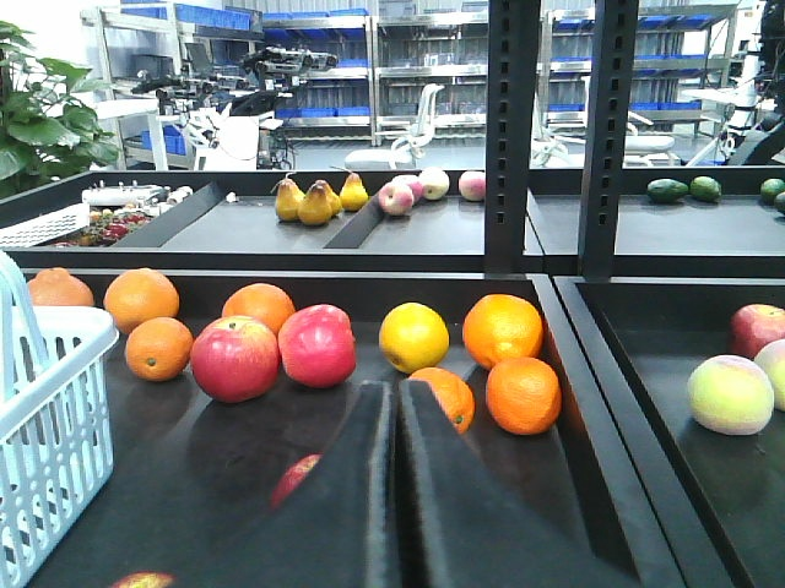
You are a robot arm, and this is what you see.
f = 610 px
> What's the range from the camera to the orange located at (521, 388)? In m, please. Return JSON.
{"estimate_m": 0.574}
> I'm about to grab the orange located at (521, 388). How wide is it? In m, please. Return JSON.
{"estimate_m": 0.070}
